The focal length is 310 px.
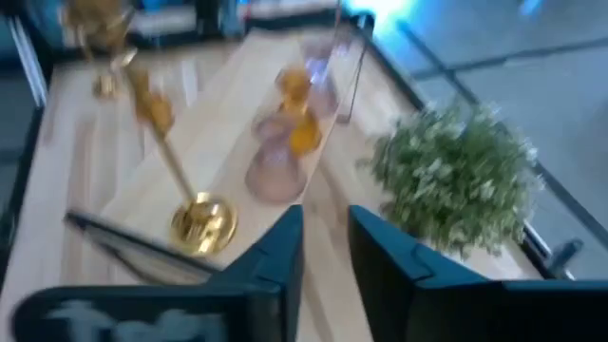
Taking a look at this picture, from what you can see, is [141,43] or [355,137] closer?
[355,137]

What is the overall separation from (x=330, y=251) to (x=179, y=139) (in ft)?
0.86

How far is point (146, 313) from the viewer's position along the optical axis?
34 mm

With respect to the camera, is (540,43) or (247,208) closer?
(247,208)

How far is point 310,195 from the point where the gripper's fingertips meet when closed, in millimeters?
406

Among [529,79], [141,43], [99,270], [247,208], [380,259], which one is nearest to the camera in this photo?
[380,259]

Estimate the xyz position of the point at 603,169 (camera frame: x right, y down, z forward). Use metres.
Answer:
(1.656, -0.012, 1.683)

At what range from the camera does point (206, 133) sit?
400 millimetres

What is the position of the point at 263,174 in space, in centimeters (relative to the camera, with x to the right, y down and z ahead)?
(-4.2, 0.3, 32.4)

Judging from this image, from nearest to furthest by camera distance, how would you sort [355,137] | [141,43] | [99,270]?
[99,270] → [355,137] → [141,43]

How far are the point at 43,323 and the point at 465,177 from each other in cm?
34.8

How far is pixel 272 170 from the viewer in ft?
1.04

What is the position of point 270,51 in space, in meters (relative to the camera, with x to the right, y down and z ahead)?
(-0.054, -0.196, 0.502)

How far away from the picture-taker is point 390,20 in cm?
260.7

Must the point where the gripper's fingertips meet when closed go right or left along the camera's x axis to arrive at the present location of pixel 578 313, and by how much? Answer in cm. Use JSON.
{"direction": "right", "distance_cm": 2.1}

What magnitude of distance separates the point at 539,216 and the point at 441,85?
1033mm

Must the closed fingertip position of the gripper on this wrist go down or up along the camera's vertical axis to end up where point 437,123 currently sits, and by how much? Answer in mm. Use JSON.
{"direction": "up", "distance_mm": 73}

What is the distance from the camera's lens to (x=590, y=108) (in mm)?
1976

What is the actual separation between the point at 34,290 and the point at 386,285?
0.53 m

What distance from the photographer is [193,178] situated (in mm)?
358

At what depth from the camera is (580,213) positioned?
4.983ft

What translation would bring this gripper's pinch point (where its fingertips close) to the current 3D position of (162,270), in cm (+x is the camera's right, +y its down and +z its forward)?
(-14.9, 7.8, 19.3)

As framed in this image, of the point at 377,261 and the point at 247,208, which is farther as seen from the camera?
the point at 247,208

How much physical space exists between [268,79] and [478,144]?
0.30 meters

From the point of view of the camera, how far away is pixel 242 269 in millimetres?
64

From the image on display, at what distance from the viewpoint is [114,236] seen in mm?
278

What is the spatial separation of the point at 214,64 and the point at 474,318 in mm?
768
